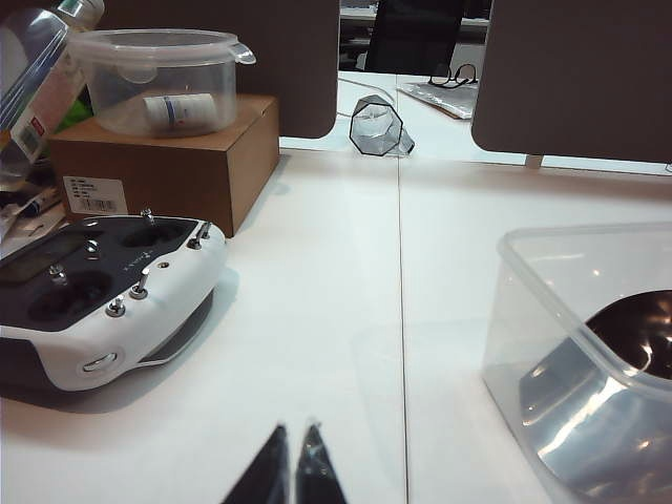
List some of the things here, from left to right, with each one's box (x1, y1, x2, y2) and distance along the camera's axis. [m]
- clear plastic bottle: [0, 0, 104, 191]; 0.446 m
- white remote controller: [0, 210, 226, 391]; 0.291 m
- computer monitor: [0, 0, 339, 138]; 0.654 m
- brown cardboard box: [49, 94, 279, 236]; 0.456 m
- clear round plastic container: [68, 29, 256, 136]; 0.441 m
- small white bottle: [144, 93, 217, 134]; 0.473 m
- black office chair: [364, 0, 465, 76]; 2.253 m
- black eyeglasses: [428, 64, 478, 89]; 1.200 m
- computer monitor: [471, 0, 672, 163]; 0.641 m
- clear plastic bin: [483, 224, 672, 504]; 0.240 m

